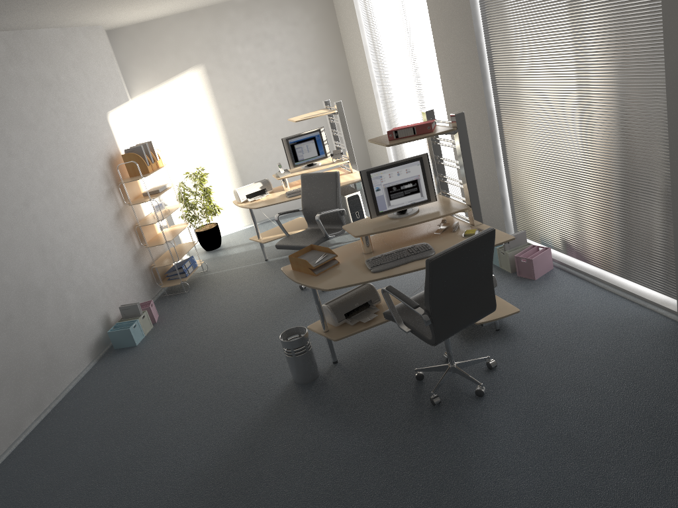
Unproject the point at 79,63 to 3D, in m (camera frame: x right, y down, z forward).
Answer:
(-2.70, -1.98, 6.12)

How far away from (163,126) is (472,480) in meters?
6.41

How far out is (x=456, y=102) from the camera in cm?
576

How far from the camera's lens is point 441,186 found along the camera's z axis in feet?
15.3

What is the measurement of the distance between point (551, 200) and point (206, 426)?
328cm

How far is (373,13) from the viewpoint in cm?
740

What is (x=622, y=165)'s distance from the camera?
4.00 metres

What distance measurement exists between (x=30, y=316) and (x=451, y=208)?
354cm

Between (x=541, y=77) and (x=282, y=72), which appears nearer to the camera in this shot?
(x=541, y=77)

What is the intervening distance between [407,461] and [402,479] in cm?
14

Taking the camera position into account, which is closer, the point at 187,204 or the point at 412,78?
the point at 412,78

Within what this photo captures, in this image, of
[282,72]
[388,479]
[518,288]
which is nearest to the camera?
[388,479]

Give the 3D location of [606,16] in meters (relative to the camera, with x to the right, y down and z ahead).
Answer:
(1.68, -1.49, 3.69)

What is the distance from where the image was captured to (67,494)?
12.4ft

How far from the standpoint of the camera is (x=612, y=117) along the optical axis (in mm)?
3938

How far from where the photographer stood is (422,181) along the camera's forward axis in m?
4.36

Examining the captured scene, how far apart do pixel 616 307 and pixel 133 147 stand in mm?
4973

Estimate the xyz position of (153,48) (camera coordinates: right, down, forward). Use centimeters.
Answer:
(-240, -266, 759)

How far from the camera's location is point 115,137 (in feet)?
21.4

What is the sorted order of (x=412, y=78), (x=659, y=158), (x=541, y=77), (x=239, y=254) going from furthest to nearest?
1. (x=239, y=254)
2. (x=412, y=78)
3. (x=541, y=77)
4. (x=659, y=158)

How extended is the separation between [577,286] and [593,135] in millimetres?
1186

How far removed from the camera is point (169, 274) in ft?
22.3

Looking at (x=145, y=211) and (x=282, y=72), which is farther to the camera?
(x=282, y=72)
